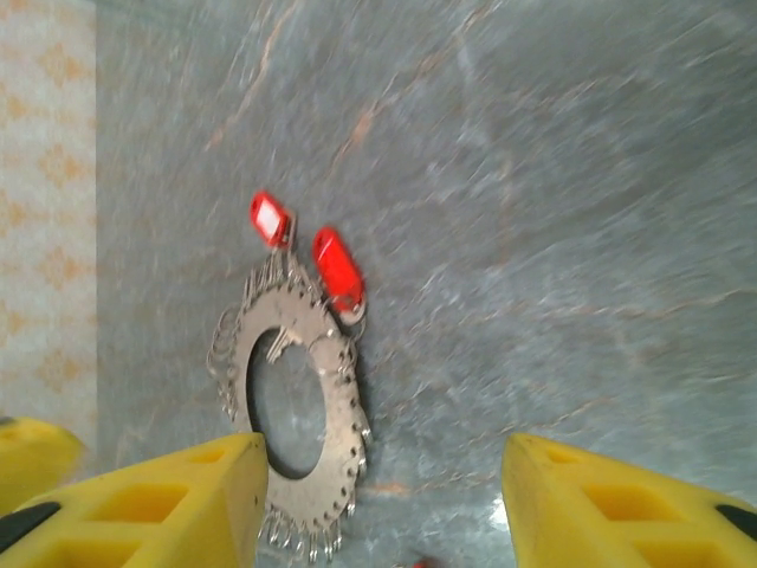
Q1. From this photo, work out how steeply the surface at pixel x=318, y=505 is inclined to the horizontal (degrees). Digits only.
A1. 6

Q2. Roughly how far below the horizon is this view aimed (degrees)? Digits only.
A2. 43

